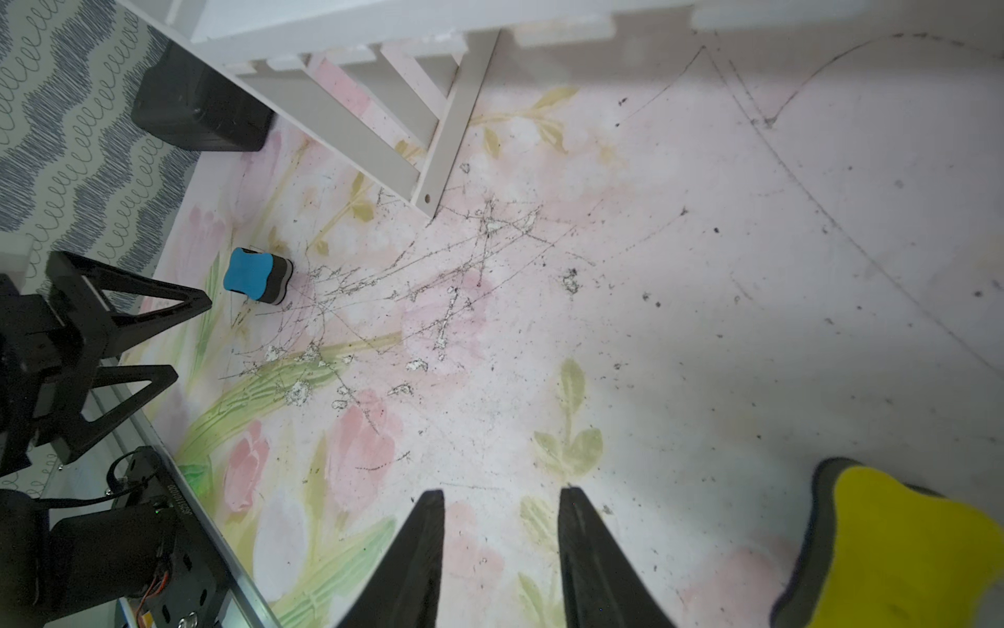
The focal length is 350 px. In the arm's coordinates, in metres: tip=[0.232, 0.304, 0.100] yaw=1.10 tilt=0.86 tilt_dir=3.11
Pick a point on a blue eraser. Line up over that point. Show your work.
Blue eraser: pixel (259, 273)
Going straight down, the gripper lands at: (578, 470)
Gap right in the picture ≈ -0.262 m
Gap up in the picture ≈ 0.131 m
Picture right, in the arm's axes = (cos(yaw), sin(yaw)) = (cos(1.10), sin(1.10)) = (0.454, 0.891)
Picture up, in the arm's axes = (-sin(yaw), cos(yaw)) = (-0.891, 0.454)
Move = gap right · picture right + gap up · picture up = -0.262 · (0.454, 0.891) + 0.131 · (-0.891, 0.454) = (-0.236, -0.174) m
Target = tip + move = (0.232, 0.304) + (-0.236, -0.174) = (-0.004, 0.130) m
Distance to move = √((-0.236)² + (-0.174)²) = 0.293 m
Already lined up (within 0.02 m)? 0.293 ≥ 0.02, so no
